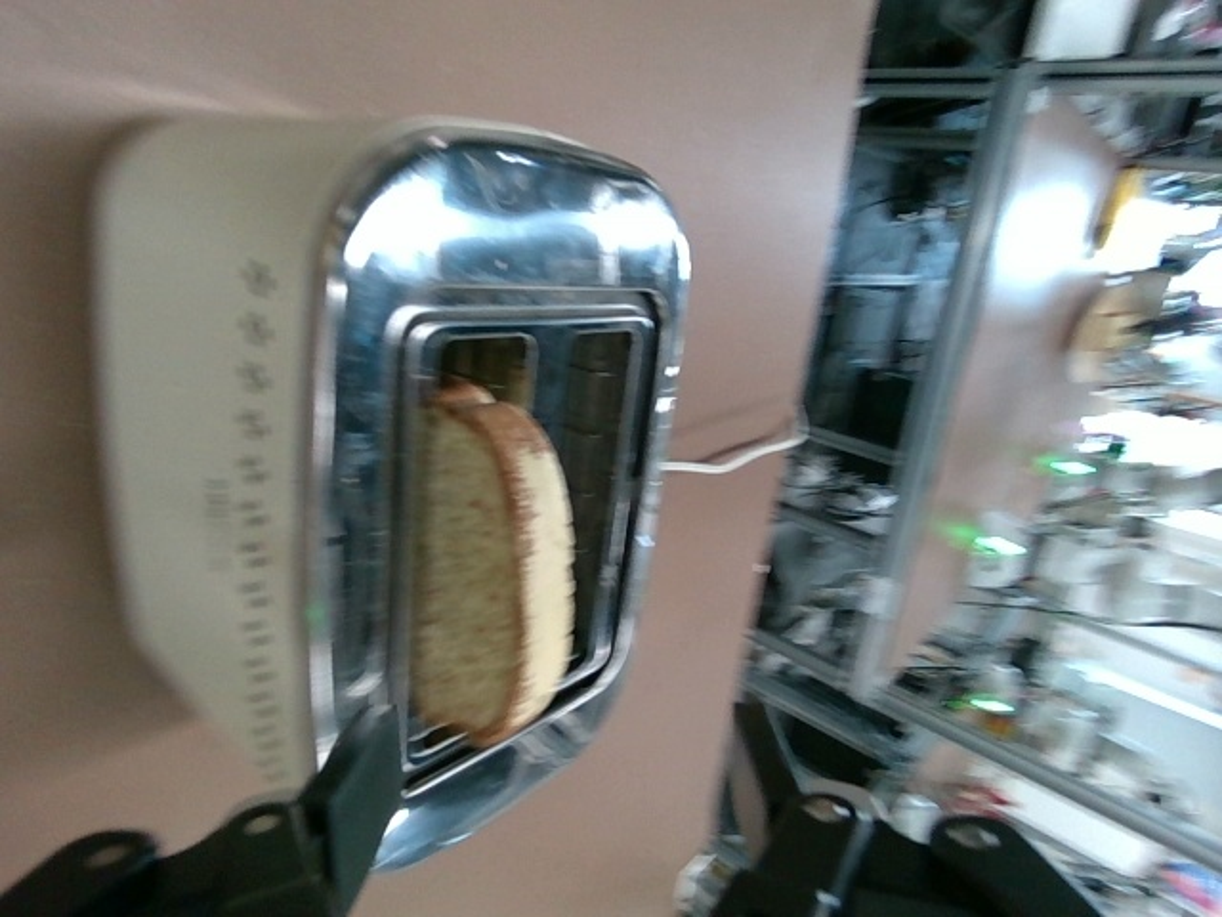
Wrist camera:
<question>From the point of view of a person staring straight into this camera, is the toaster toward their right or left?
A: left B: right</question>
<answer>B: right</answer>
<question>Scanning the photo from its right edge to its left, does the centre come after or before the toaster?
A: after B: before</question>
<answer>B: before</answer>
